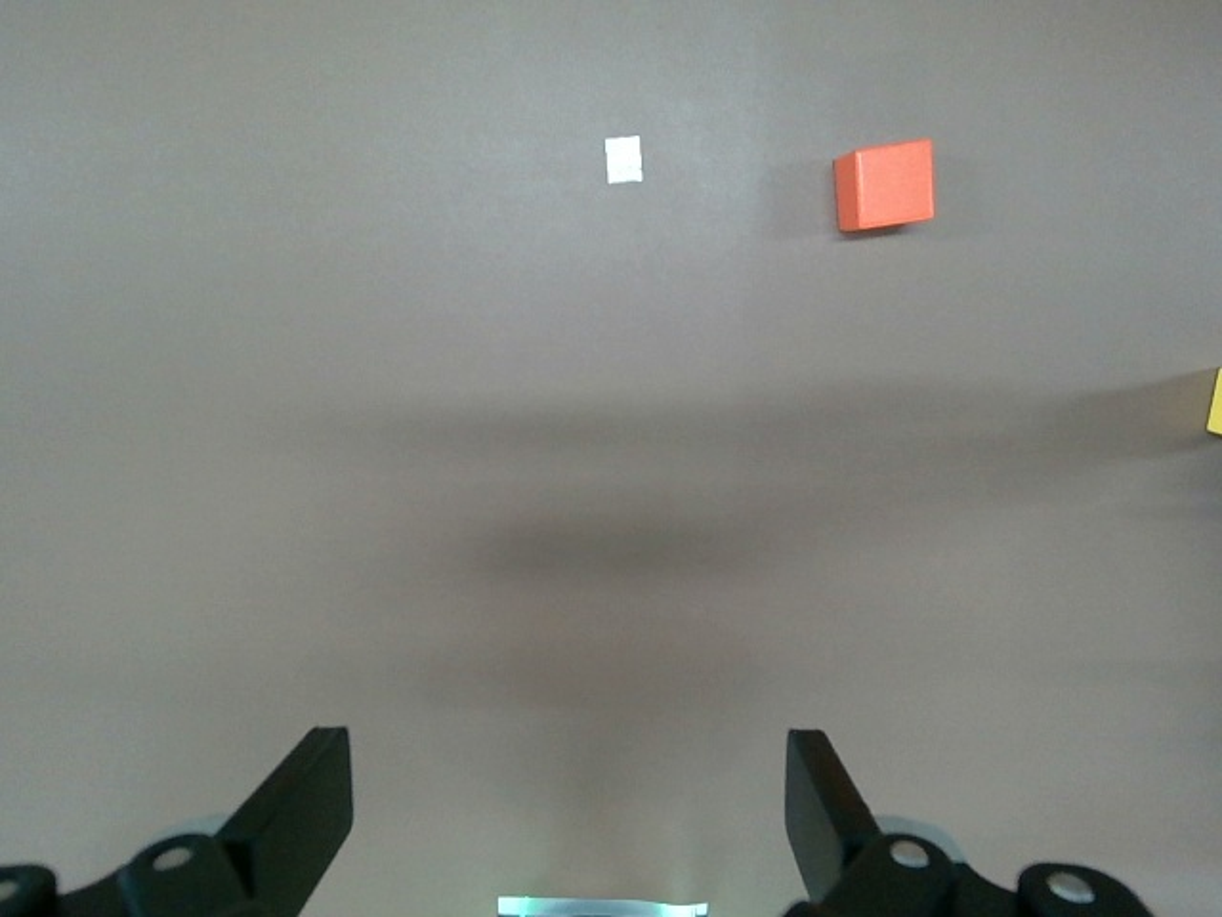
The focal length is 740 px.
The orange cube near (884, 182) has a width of 6.2 centimetres.
